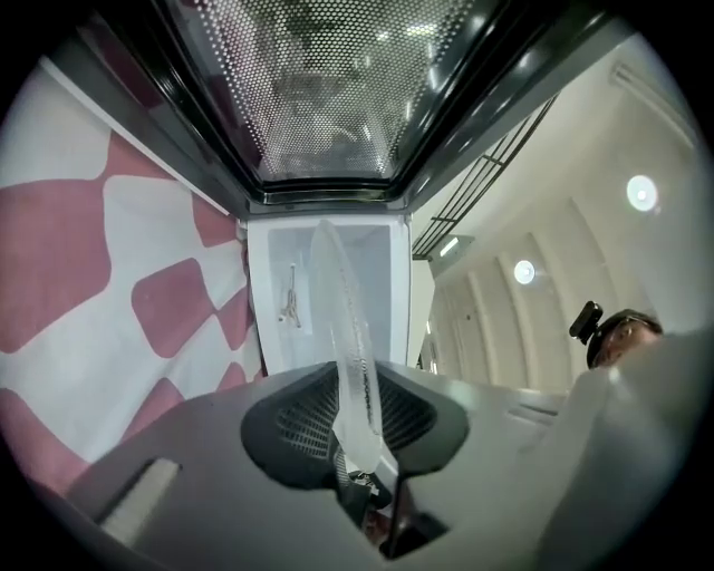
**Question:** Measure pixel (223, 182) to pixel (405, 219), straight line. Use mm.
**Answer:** Approximately 231 millimetres.

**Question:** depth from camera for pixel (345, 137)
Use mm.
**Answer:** Approximately 112 millimetres.

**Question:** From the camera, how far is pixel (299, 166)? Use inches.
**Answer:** Approximately 5.7 inches.

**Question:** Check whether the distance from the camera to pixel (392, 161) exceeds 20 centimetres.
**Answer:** No.

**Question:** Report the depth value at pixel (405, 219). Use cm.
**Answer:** Approximately 23.5 centimetres.

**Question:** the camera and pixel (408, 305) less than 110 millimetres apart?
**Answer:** No.

